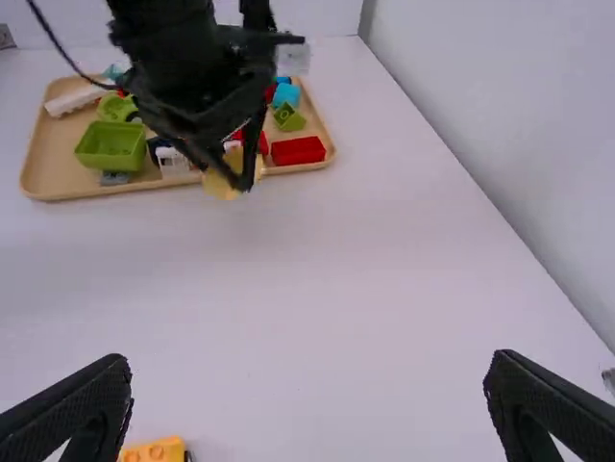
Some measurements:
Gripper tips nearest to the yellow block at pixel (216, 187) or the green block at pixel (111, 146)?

yellow block

